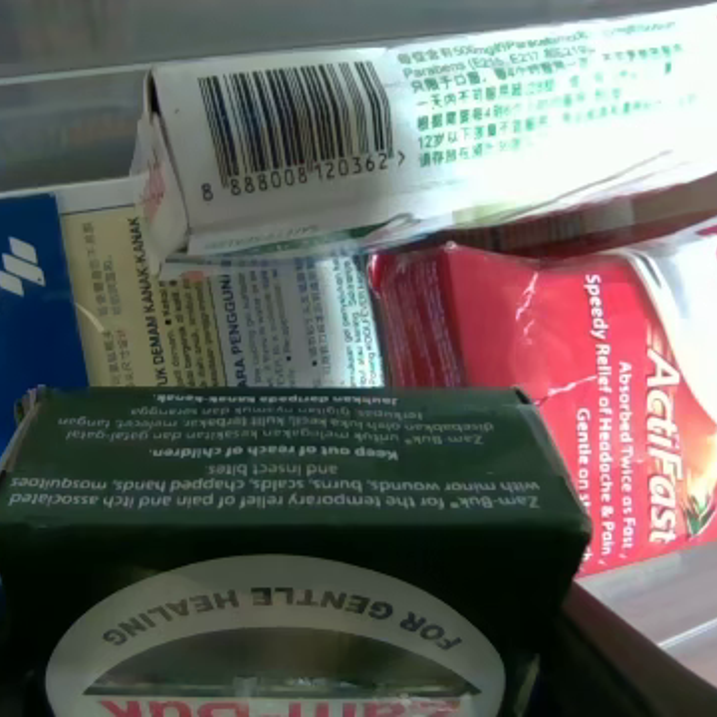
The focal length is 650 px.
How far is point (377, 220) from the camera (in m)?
0.10
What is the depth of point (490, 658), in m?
0.07
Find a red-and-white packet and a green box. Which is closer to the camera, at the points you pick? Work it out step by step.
Red-and-white packet: pixel (644, 335), depth ≈ 11.8 cm
Green box: pixel (281, 550), depth ≈ 6.4 cm
Depths: 6.4 < 11.8
Closer to the camera: green box
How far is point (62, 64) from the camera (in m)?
0.15
